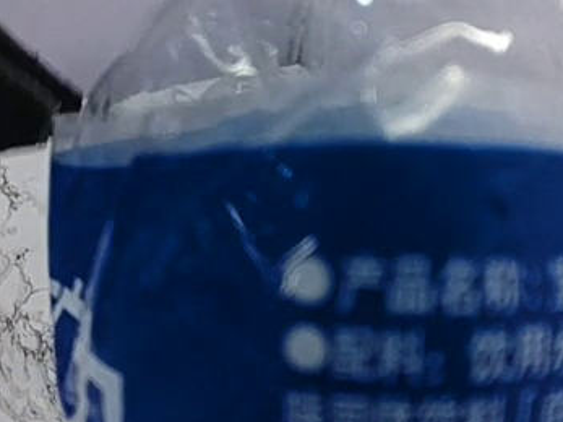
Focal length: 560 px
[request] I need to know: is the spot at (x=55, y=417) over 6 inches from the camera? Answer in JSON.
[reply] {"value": true}
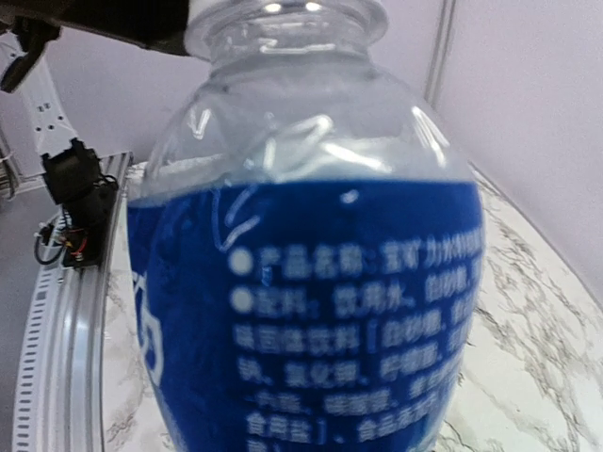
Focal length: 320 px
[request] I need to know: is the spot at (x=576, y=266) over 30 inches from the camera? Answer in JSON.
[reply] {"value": false}
